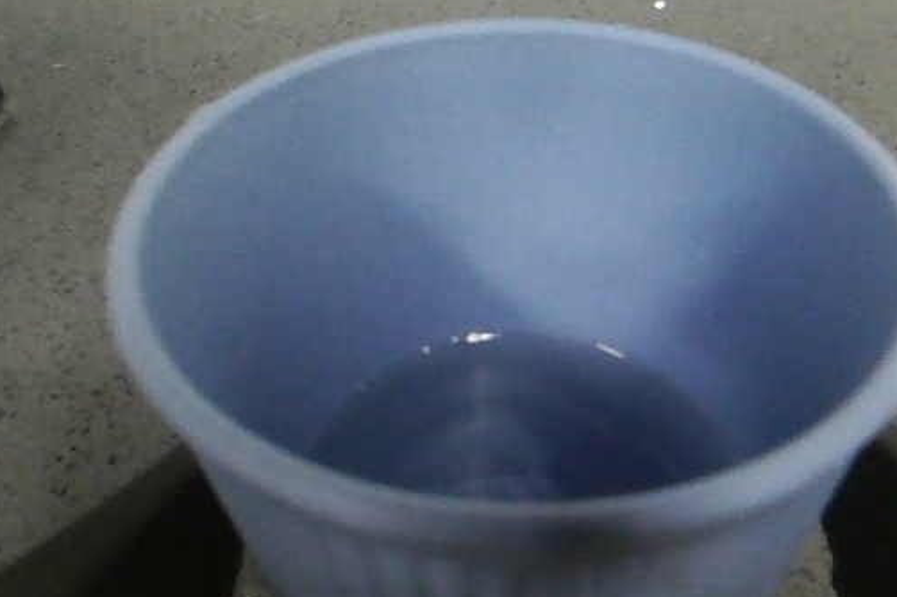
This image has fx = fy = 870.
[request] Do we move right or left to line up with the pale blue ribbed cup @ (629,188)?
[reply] Right.
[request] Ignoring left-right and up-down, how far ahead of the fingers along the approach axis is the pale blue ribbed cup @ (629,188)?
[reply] About 0.9 in.
